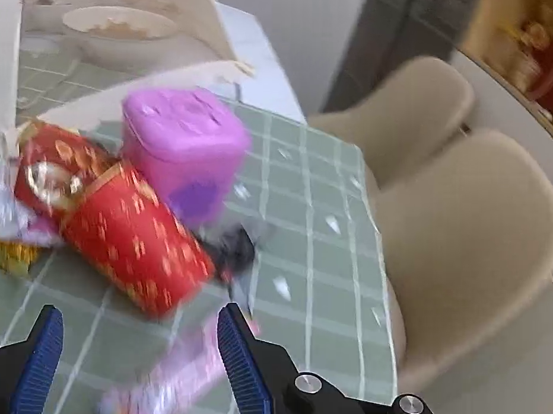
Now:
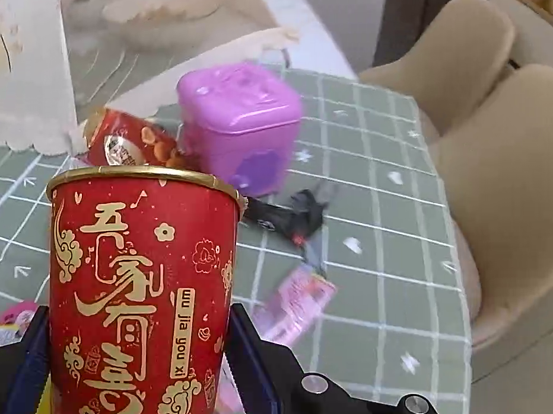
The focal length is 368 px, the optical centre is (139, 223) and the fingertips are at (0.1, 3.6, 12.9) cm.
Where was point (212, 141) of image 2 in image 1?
[151, 164]
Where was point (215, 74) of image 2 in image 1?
[164, 97]
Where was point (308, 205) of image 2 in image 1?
[239, 244]
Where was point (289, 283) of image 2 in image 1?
[213, 319]
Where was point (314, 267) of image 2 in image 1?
[240, 305]
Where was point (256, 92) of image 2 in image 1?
[203, 121]
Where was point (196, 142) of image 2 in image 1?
[134, 162]
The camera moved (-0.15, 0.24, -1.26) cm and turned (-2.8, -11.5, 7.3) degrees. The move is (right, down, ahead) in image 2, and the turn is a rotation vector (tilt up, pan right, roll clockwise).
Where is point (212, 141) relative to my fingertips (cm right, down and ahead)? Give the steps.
In image 1: (151, 164)
Lens distortion: small
Without the rotation = (151, 164) rotated by (2.8, 11.5, -7.3) degrees = (218, 138)
Disparity in x = 218 - 212 = 6 px, too small to triangulate
Depth ≈ 24.0 cm
Right of the camera ≈ 5.0 cm
Down from the camera ≈ -5.5 cm
Offset = (right, down, depth) - fingertips = (5.0, -5.5, 24.0) - (0.1, 3.6, 12.9) = (4.9, -9.1, 11.1) cm
Would closing now pinch that exact spot? no
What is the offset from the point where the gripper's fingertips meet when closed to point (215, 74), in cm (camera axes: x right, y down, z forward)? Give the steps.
In image 1: (164, 97)
Lens distortion: too large to triangulate
Depth ≈ 25.8 cm
Right of the camera ≈ 5.8 cm
Down from the camera ≈ -11.3 cm
Offset = (right, down, depth) - fingertips = (5.8, -11.3, 25.8) - (0.1, 3.6, 12.9) = (5.7, -14.9, 12.9) cm
Would closing now pinch that exact spot? no
